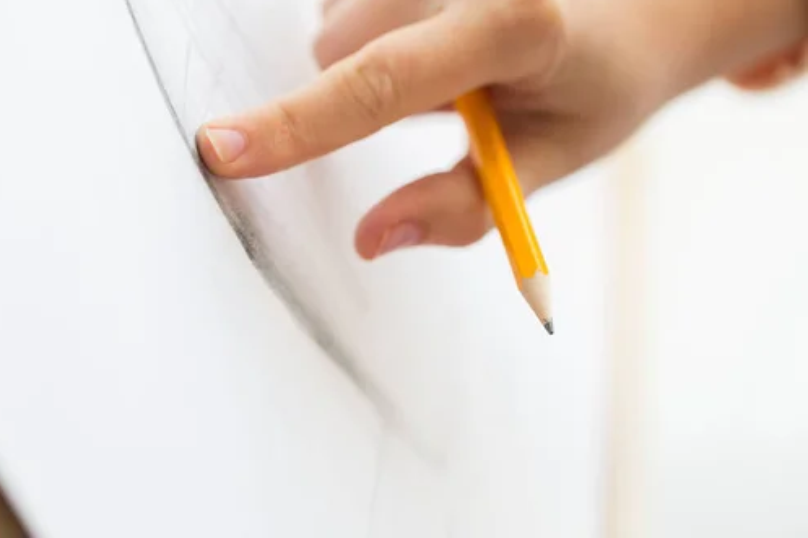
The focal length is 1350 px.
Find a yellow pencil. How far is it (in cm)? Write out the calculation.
Position in the image: (508, 205)
Edge pixels: (472, 91), (550, 332)
Apparent size = sqrt((550 - 472)^2 + (332 - 91)^2) = 253 px
Actual size ≈ 5.9 cm
Distance from the camera = focal length * actual size / apparent size = 1350 * 5.9 / 253 = 31.5 cm
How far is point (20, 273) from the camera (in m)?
0.214
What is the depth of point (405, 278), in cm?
36.2
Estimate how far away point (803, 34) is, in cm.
38.6
